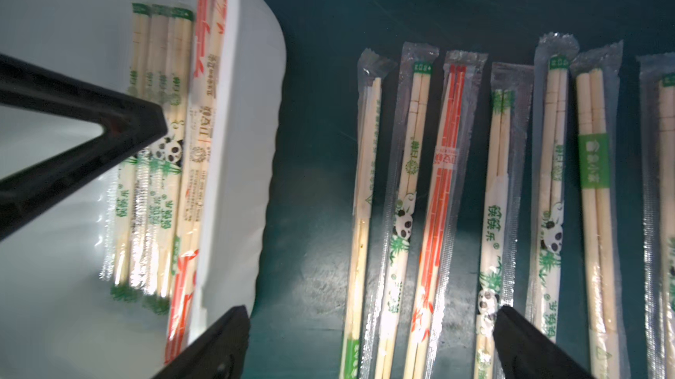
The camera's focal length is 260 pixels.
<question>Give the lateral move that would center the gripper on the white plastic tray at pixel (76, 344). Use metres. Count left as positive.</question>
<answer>0.186</answer>
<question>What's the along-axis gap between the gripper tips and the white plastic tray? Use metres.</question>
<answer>0.042</answer>
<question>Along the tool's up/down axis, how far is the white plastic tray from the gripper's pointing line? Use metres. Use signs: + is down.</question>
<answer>0.076</answer>
